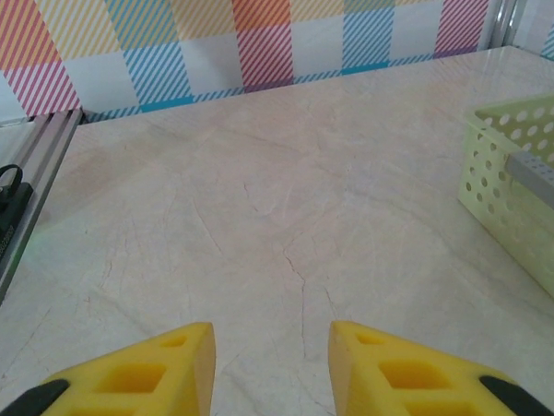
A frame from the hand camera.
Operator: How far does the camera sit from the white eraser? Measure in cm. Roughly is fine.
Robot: No white eraser in view
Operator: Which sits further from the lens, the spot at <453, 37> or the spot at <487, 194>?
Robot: spot at <453, 37>
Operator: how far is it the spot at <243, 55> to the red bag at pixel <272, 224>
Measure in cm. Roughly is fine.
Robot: Not in frame
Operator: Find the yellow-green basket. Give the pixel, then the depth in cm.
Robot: <519, 194>, 24 centimetres
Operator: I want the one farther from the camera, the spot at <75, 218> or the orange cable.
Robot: Not visible
